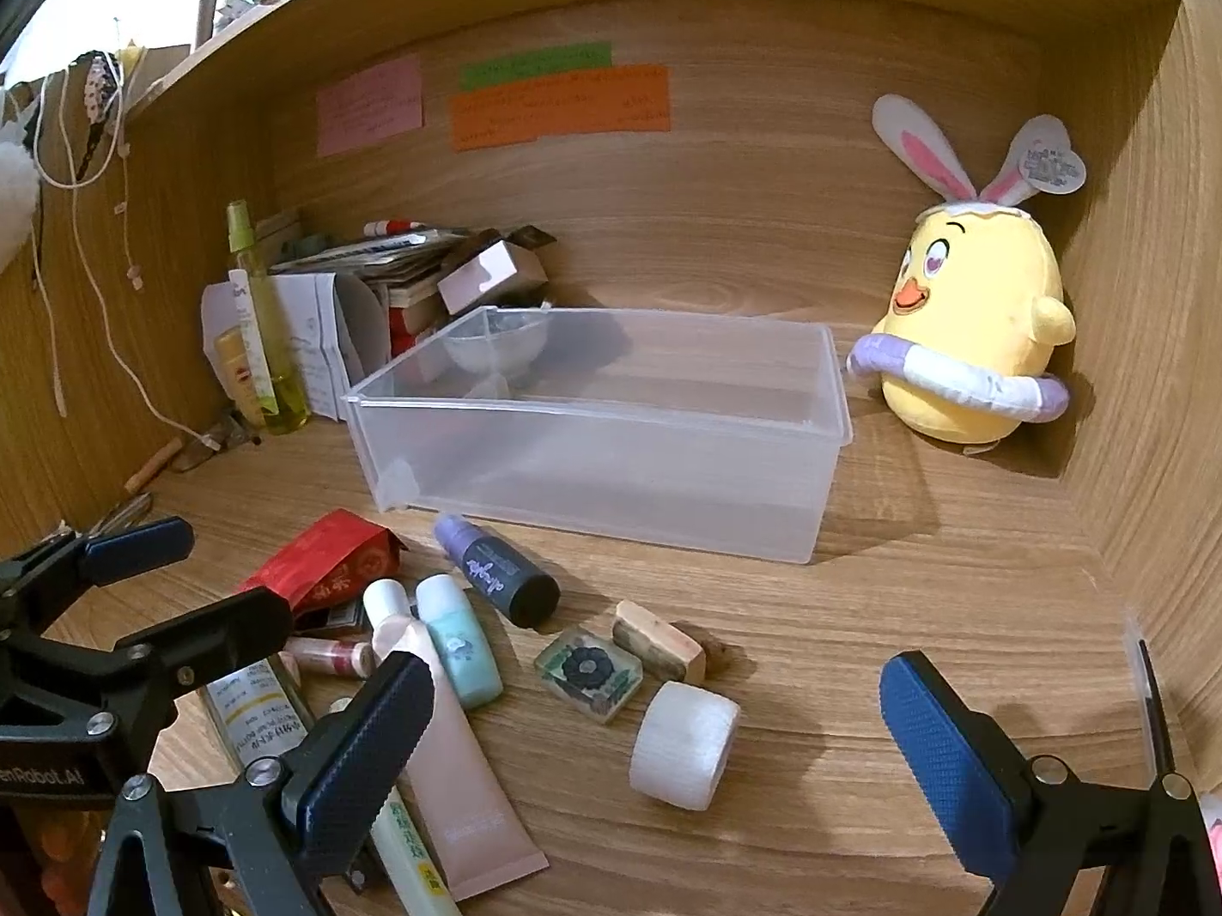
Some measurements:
Question: In a pixel editor, which arrow, right or left, would you hold to drag a marker placed on the yellow chick plush at pixel (975, 326) over to the mint bottle at pixel (459, 644)?
Answer: Left

Question: If the camera were focused on the pink tube at pixel (451, 764), would switching to the yellow chick plush at pixel (975, 326) mean focusing farther away?
Answer: Yes

Question: Someone sharing the camera's viewpoint is told to glance toward the yellow chick plush at pixel (975, 326). With 12 o'clock straight ahead, should they glance nearer 3 o'clock or 9 o'clock?
Answer: 3 o'clock

Question: Starting at the pink tube at pixel (451, 764) in the picture, which direction, left or right, leads horizontally to the white cylinder at pixel (687, 747)?
Answer: Right

Question: Knock the pink tube at pixel (451, 764) into the white cylinder at pixel (687, 747): which way does the white cylinder at pixel (687, 747) go on camera, left or right?
Answer: Right

Question: Drag the red pouch at pixel (322, 567) horizontally toward the nearest side edge of the frame. Which of its sides is at the front, left or right?
Answer: Left

